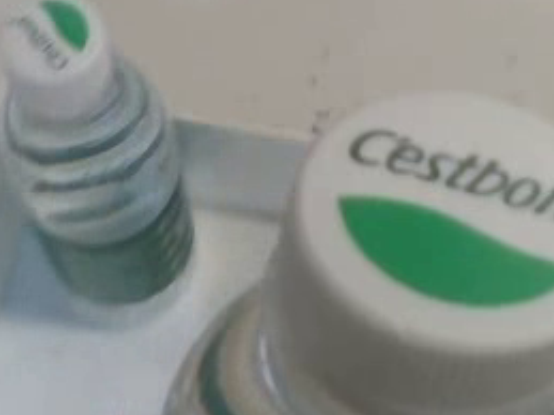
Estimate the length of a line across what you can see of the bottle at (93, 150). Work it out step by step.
Physical span ≈ 5.6 cm
Edge pixels: (14, 183), (168, 119)
Span in the image = √((168 - 14)² + (183 - 119)²) = 167 px
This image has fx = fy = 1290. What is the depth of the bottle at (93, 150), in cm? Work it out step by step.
Depth = focal length × physical span / span in the image = 1290 × 5.6 / 167 = 43.3 cm
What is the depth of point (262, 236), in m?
0.549
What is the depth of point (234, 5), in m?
0.596
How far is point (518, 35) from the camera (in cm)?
57.0
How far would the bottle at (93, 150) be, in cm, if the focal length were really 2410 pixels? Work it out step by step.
Depth = focal length × physical span / span in the image = 2410 × 5.6 / 167 = 80.8 cm
